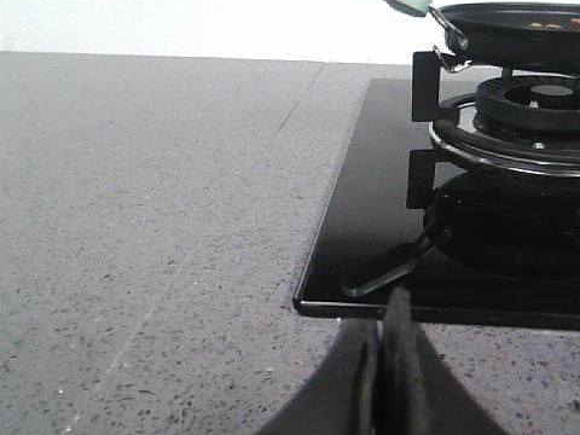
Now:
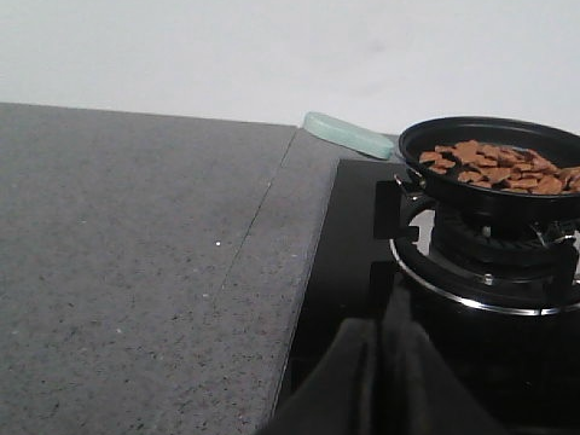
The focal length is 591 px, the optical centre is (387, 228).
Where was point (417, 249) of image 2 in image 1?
[460, 128]
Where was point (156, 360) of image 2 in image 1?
[186, 218]
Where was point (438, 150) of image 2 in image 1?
hidden
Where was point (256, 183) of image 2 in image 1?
[286, 98]
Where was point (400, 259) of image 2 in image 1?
[442, 140]
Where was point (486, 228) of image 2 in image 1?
[533, 103]
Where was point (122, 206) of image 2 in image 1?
[150, 115]
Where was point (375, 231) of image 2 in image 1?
[413, 112]
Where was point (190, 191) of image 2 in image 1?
[218, 105]
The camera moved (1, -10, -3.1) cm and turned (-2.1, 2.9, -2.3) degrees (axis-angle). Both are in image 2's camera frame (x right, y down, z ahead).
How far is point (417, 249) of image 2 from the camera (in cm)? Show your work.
Match in image 1: (460, 128)
Lens distortion: small
Without the rotation = (460, 128) rotated by (2.1, -2.9, 2.3) degrees = (435, 109)
Shift in y = 109 − 249 = -140 px
Pixels from centre = 109 − 228 = -119 px
Depth = (focal length × move down − pixels from centre × move ahead) / shift = (591 × (-10) − (-119) × (-3.1)) / (-140) = (-5910 − 368.9) / (-140) = -6278.9 / (-140) = 44.8 cm
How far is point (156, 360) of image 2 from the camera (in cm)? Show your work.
Match in image 1: (186, 218)
Lens distortion: small
Without the rotation = (186, 218) rotated by (2.1, -2.9, 2.3) degrees = (153, 187)
Shift in y = 187 − 360 = -173 px
Pixels from centre = 187 − 228 = -41 px
Depth = (focal length × move down − pixels from centre × move ahead) / shift = (591 × (-10) − (-41) × (-3.1)) / (-173) = (-5910 − 127.1) / (-173) = -6037.1 / (-173) = 34.9 cm
